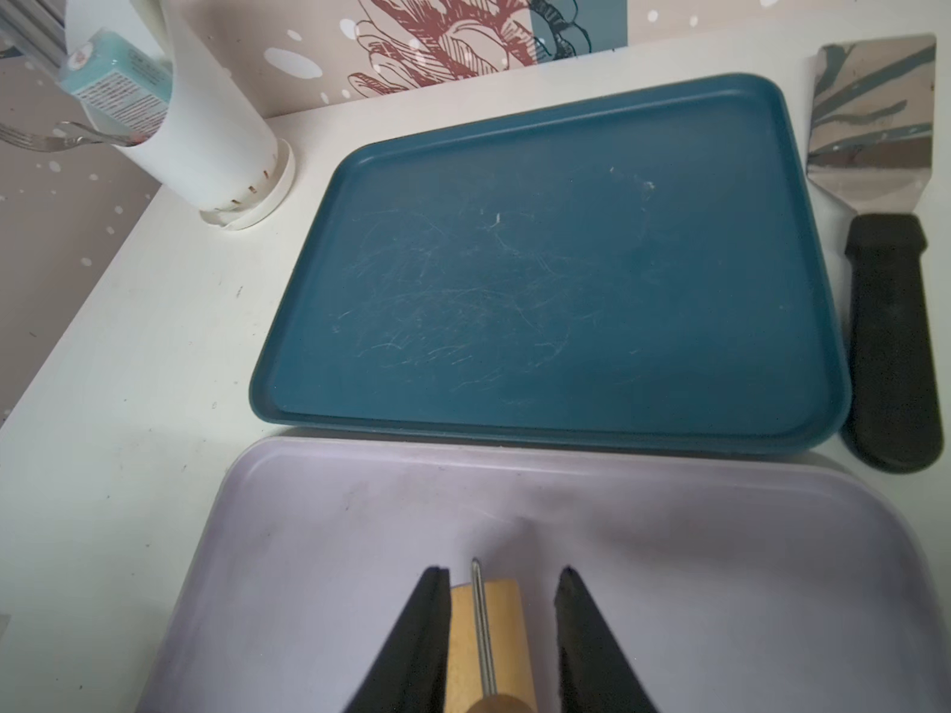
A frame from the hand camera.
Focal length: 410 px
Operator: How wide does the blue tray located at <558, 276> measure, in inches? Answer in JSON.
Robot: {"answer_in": 15.2}
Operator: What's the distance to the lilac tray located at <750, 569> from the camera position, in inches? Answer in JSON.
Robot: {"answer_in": 7.2}
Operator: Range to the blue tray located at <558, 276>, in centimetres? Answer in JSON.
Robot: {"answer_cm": 27.9}
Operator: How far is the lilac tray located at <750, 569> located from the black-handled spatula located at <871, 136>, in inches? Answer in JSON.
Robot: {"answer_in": 10.4}
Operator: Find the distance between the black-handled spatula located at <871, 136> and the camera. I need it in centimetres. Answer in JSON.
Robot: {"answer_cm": 25.9}
